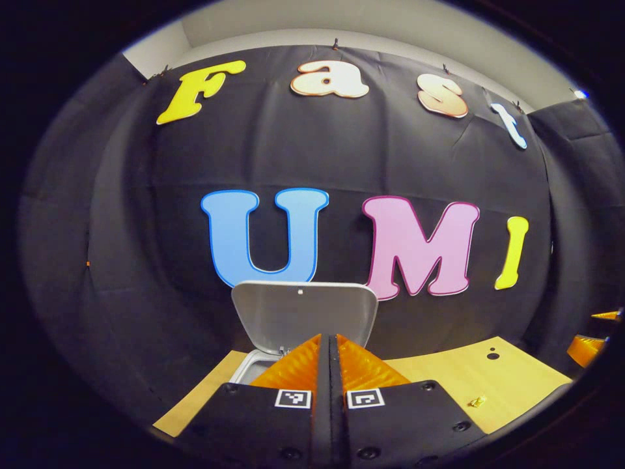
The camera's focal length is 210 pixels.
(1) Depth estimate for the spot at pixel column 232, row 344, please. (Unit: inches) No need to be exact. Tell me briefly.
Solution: Its depth is about 23 inches.
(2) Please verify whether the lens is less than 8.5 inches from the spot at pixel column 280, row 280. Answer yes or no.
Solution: No.
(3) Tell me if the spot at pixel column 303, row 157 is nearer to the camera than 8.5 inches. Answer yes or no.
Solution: No.
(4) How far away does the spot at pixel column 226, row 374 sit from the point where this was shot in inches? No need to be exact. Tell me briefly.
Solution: The camera is 19 inches from the spot at pixel column 226, row 374.
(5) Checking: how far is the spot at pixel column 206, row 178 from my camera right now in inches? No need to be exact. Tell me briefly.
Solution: Maybe 20 inches.
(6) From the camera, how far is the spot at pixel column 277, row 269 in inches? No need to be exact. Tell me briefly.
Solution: I'd say 21 inches.
